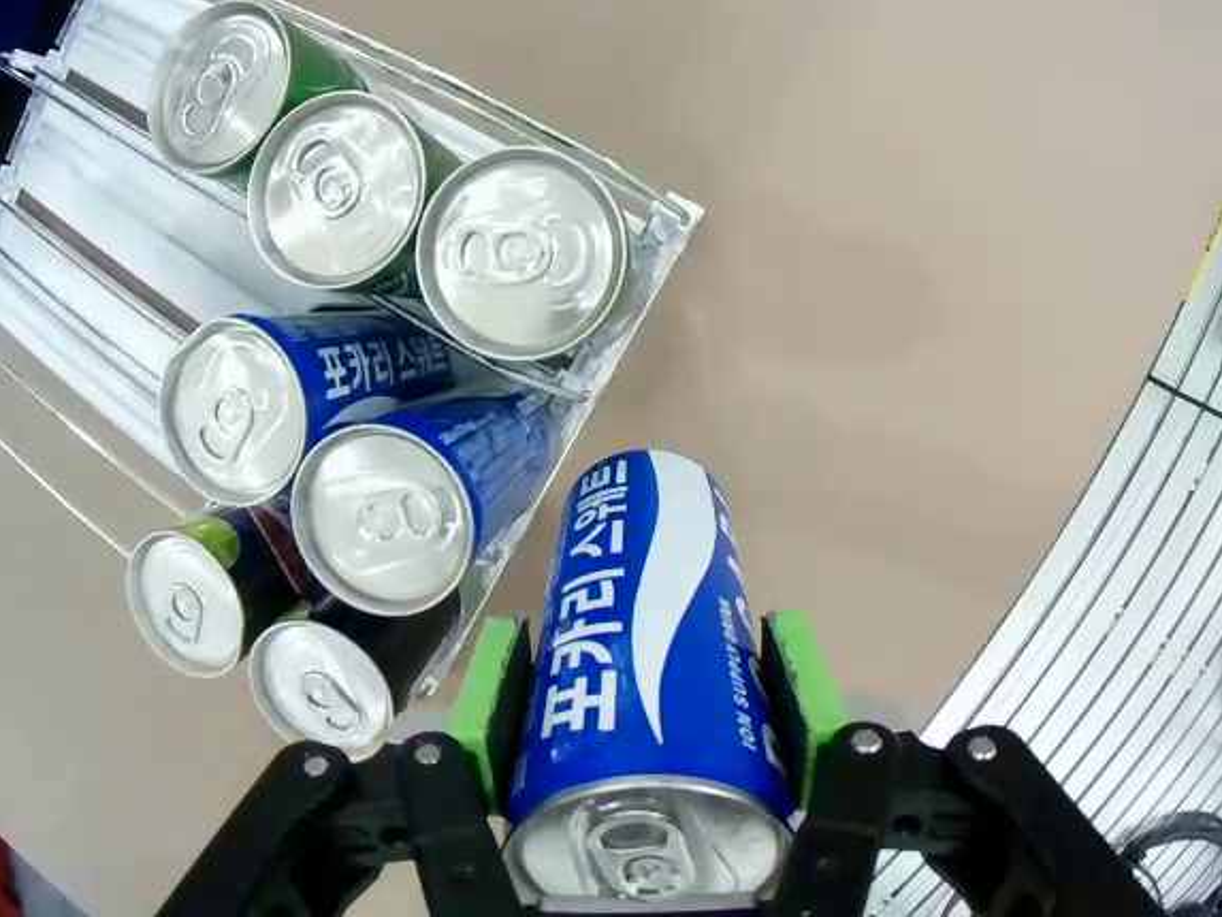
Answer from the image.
Measure the width of the blue can near x=402, y=495 from the image. I need it in m. Number only.
0.047

The rack or the blue can near x=402, y=495: which one is nearer the camera?
blue can

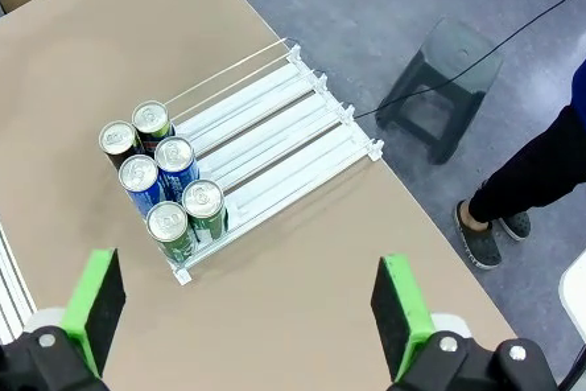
Measure the width of the green can near x=202, y=201 from the image. I need it in m. Number only.
0.048

